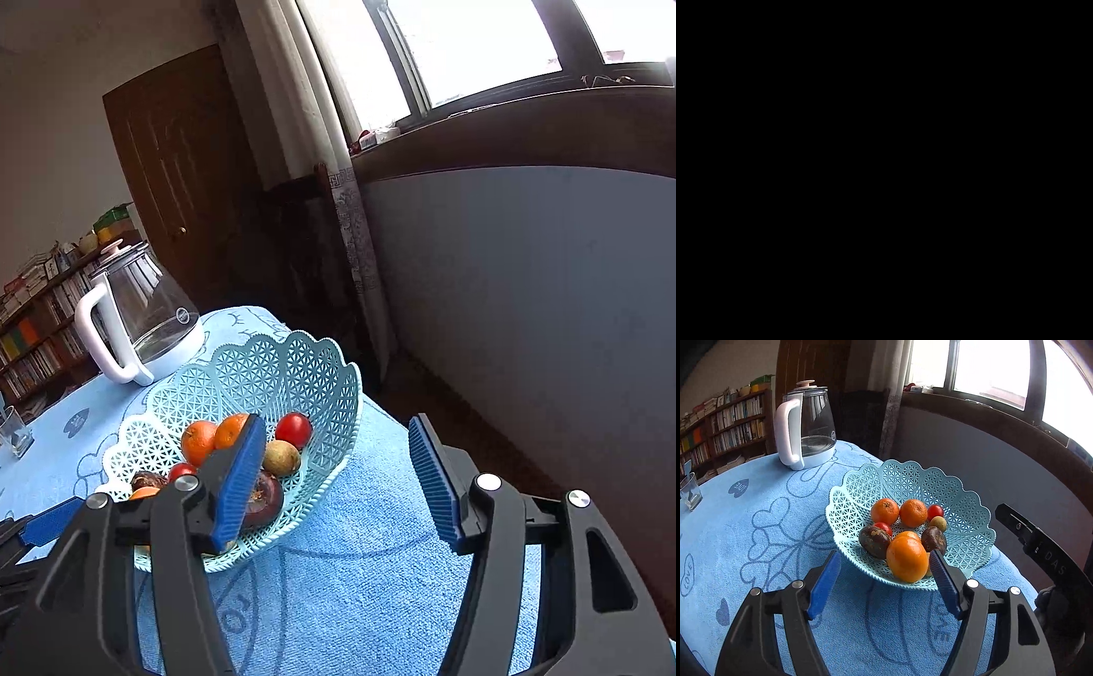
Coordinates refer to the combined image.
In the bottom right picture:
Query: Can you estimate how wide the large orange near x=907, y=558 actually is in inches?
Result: The large orange near x=907, y=558: about 1.5 in.
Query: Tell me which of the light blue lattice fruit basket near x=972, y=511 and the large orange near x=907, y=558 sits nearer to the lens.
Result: the large orange
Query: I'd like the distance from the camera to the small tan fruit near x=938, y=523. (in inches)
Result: It's about 8.2 in away.
